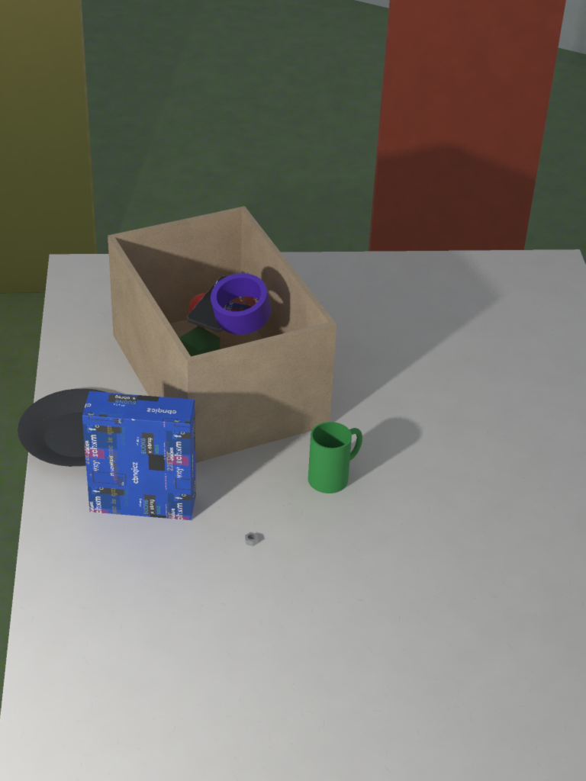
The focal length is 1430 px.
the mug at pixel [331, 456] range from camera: 229 cm
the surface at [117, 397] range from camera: 219 cm
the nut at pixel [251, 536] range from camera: 225 cm
